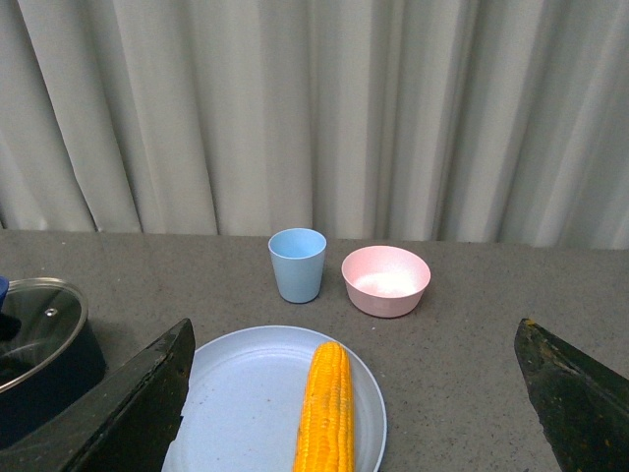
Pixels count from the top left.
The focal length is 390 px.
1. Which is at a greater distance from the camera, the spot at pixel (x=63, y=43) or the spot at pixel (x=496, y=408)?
spot at pixel (x=63, y=43)
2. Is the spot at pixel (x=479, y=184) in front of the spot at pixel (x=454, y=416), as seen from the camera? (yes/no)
No
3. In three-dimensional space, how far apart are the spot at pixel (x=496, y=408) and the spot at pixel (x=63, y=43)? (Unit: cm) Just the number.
72.1
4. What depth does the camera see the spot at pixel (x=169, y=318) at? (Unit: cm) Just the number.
53.0
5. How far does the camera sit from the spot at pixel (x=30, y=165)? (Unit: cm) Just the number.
65.9
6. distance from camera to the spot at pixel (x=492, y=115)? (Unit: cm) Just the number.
59.4
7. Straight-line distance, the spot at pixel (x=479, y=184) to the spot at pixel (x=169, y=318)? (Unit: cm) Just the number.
52.8
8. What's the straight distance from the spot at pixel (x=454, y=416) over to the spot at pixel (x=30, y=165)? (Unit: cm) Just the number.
74.4
